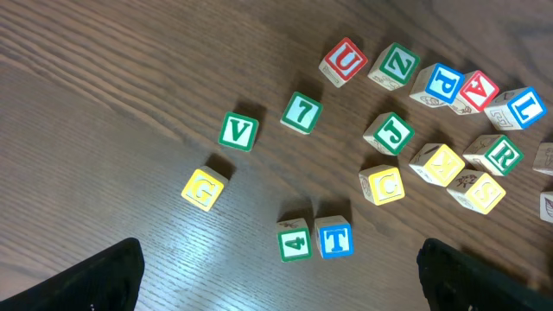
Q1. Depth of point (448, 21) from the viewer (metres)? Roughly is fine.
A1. ~0.29 metres

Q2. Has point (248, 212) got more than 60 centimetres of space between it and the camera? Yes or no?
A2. no

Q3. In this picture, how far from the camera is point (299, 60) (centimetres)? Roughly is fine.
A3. ~28 centimetres

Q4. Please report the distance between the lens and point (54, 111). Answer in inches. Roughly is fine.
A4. ~11 inches

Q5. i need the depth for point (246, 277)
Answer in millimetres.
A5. ~295 millimetres

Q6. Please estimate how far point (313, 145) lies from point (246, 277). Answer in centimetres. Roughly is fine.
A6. ~16 centimetres

